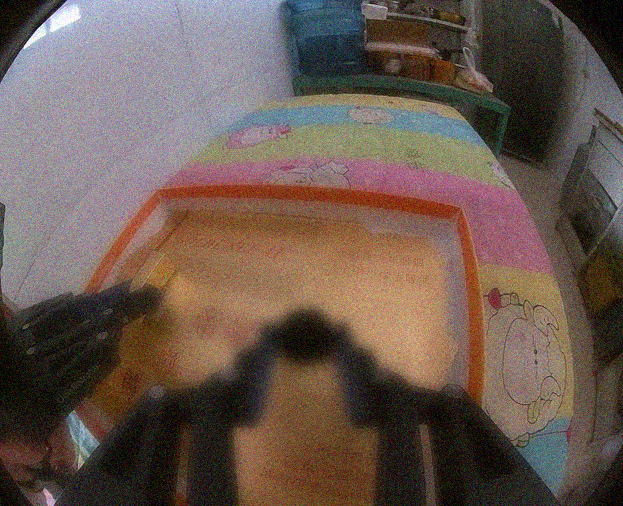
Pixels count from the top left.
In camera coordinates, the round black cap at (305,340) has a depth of 117 mm.
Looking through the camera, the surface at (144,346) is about 144 mm away.
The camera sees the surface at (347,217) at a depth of 189 mm.
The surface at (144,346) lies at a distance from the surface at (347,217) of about 191 mm.
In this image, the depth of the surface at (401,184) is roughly 225 mm.
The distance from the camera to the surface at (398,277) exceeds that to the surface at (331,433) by 51 mm.
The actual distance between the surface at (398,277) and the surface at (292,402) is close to 105 mm.
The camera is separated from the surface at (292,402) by 117 mm.
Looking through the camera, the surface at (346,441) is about 101 mm away.
